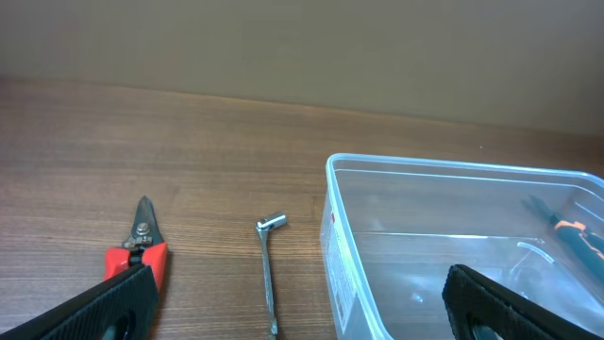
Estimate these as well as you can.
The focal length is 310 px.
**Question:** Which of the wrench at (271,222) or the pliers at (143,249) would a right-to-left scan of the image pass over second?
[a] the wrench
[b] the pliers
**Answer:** b

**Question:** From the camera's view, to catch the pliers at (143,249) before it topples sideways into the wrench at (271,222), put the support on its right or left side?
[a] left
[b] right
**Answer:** b

